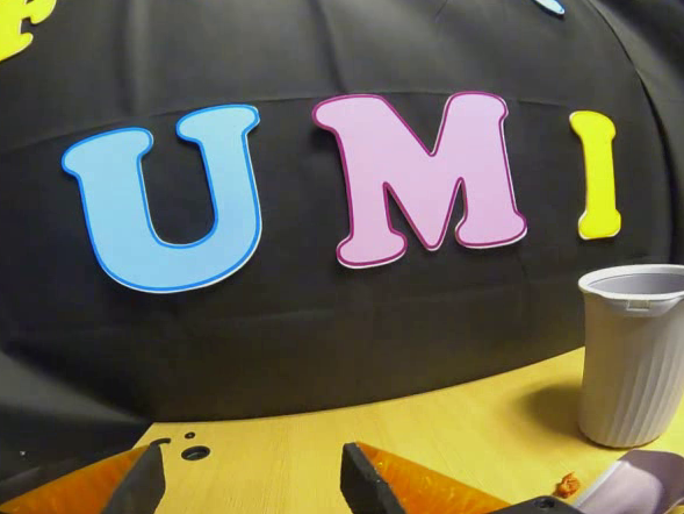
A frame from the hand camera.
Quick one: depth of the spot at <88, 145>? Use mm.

Around 467 millimetres.

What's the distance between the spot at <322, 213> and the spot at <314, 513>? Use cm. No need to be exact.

Around 51 centimetres.

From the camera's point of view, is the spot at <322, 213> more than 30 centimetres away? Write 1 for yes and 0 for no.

1

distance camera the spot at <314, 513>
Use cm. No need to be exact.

Around 40 centimetres.

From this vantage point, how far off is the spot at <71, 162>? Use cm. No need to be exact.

Around 46 centimetres.

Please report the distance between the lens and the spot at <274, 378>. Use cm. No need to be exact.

Around 62 centimetres.

